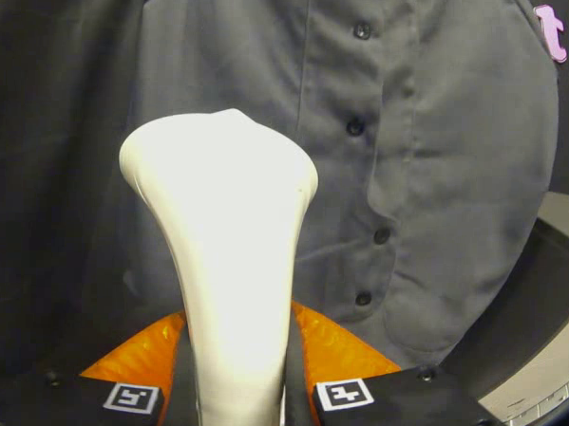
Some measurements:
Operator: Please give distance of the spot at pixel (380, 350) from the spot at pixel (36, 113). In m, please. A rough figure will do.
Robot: roughly 0.83 metres
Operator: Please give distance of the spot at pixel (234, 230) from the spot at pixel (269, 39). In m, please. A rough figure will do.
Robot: roughly 0.21 metres
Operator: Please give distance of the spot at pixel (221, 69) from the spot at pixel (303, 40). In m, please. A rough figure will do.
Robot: roughly 0.08 metres
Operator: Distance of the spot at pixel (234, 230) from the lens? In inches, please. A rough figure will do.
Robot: Roughly 5 inches from the viewpoint.
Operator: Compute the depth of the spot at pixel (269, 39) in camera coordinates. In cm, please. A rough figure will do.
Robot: 23 centimetres or so.
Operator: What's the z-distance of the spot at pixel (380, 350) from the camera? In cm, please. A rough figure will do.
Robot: About 30 centimetres.
